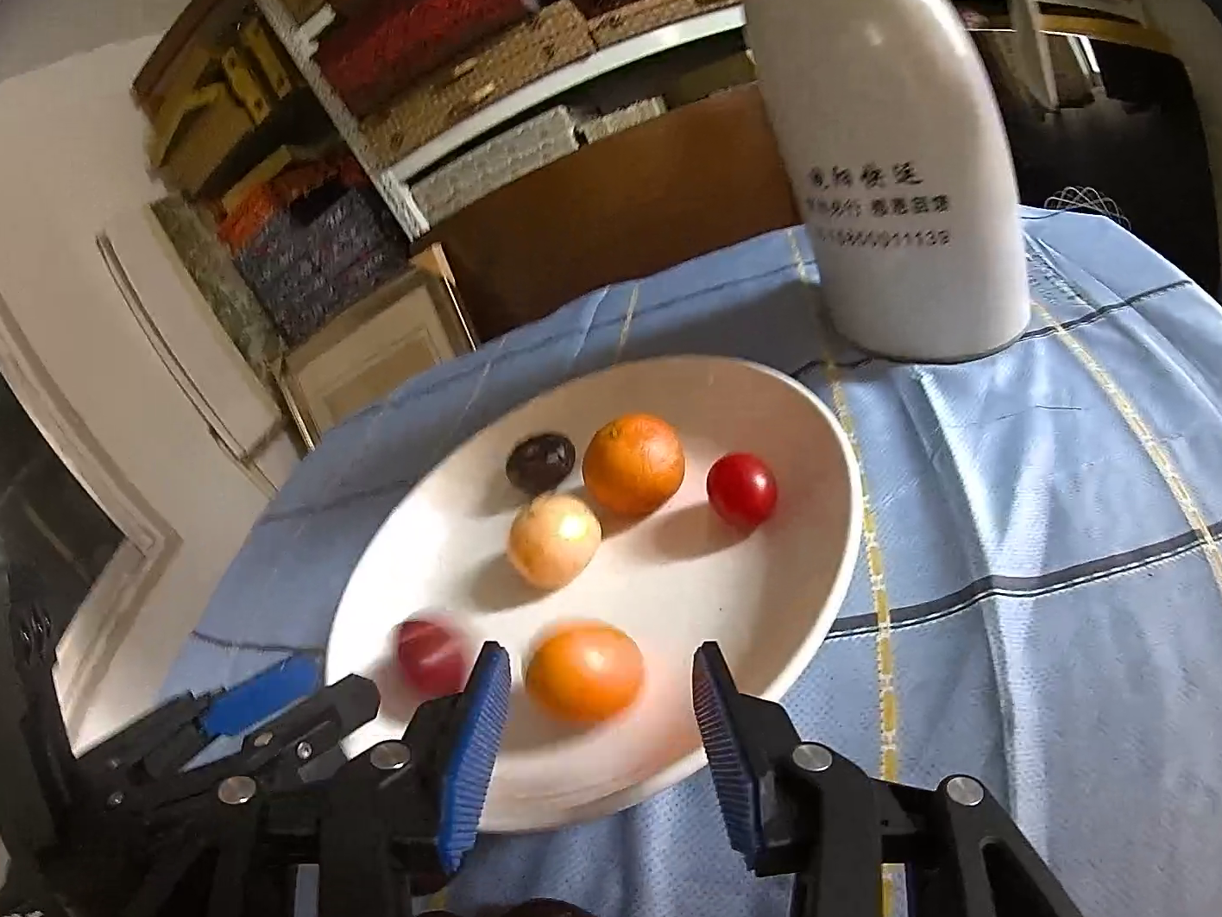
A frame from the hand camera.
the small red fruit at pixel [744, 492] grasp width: 30 mm
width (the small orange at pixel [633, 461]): 47 mm
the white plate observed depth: 217 mm
